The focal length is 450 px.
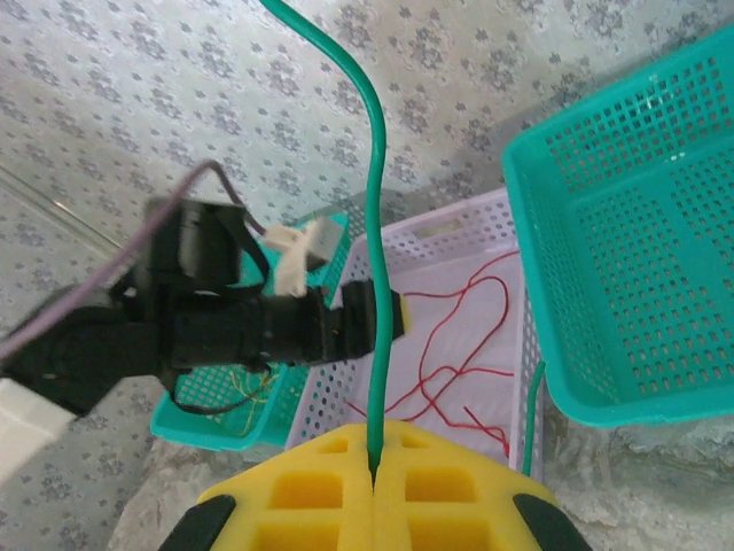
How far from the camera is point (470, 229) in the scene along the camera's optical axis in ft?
1.84

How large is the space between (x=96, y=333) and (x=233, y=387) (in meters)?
0.47

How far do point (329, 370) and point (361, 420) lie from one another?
7.1 centimetres

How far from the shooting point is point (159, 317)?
0.29 m

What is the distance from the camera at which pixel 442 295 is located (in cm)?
58.2

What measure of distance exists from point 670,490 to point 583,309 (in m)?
0.16

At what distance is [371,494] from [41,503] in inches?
34.93

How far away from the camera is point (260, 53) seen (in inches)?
21.49

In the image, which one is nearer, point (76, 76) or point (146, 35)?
point (146, 35)

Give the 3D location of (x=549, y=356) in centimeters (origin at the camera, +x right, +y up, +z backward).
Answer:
(13.4, -6.0, -33.1)

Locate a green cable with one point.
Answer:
[375,230]

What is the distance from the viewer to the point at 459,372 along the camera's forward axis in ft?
1.62

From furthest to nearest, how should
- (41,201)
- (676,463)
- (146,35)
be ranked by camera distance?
(41,201) → (146,35) → (676,463)

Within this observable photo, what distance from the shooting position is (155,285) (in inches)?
11.43

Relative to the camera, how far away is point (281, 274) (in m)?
0.40

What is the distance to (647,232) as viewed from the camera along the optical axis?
458mm

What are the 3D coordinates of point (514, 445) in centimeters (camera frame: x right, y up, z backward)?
(10.9, -12.7, -33.4)

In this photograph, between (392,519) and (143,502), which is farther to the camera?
(143,502)
